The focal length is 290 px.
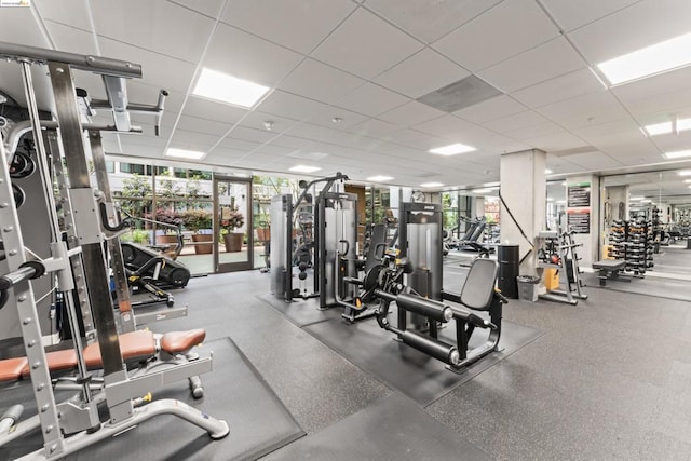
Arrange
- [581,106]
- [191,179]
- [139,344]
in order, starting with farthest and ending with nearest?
[191,179] > [581,106] > [139,344]

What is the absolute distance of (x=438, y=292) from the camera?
370cm

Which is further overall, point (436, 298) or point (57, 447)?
point (436, 298)

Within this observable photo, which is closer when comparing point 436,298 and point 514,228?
point 436,298

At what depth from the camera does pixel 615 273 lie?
6.79 metres

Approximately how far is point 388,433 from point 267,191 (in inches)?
305

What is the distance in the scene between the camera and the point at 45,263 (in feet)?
4.66

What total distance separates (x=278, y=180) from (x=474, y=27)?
7995 mm

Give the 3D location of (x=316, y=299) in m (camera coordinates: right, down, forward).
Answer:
(-0.50, 1.22, 5.16)

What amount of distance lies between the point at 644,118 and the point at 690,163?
4.20 meters

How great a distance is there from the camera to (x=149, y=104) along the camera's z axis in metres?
3.30

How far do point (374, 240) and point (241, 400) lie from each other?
3.00 meters

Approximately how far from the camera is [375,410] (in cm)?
213

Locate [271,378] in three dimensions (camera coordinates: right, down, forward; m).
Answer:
(-0.65, 1.31, 2.60)

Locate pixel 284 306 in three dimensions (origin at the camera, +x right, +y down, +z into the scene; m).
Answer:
(-0.99, 1.22, 4.75)

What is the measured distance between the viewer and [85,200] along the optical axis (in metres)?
1.54

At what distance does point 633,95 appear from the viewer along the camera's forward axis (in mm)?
3068

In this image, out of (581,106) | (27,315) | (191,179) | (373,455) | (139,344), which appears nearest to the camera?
(27,315)

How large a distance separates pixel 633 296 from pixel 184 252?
34.5 ft

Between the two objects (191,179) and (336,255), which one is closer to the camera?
(336,255)

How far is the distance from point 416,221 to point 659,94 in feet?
9.06

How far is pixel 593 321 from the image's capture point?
4039 millimetres

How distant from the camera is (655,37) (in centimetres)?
213
